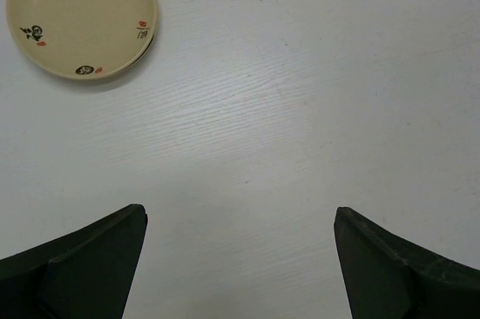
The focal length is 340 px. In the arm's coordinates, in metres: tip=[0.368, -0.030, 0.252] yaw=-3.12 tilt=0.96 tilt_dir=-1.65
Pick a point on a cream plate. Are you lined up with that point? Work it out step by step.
Cream plate: at (84, 19)
Spot straight below the gripper: (217, 205)
Gap right in the image: about -0.150 m
Gap up in the image: about 0.204 m
Image right, in the arm's axes = (cos(yaw), sin(yaw)) = (cos(-3.12), sin(-3.12)) = (-1.000, -0.022)
Image up, in the arm's axes = (-sin(yaw), cos(yaw)) = (0.022, -1.000)
Move = gap right * image right + gap up * image up = -0.150 * (-1.000, -0.022) + 0.204 * (0.022, -1.000) = (0.154, -0.201) m
Goal = tip + move = (0.368, -0.030) + (0.154, -0.201) = (0.522, -0.231) m
Length of the move = sqrt(0.154^2 + (-0.201)^2) = 0.253 m
Lined up (within 0.02 m)? 0.253 >= 0.02, so no
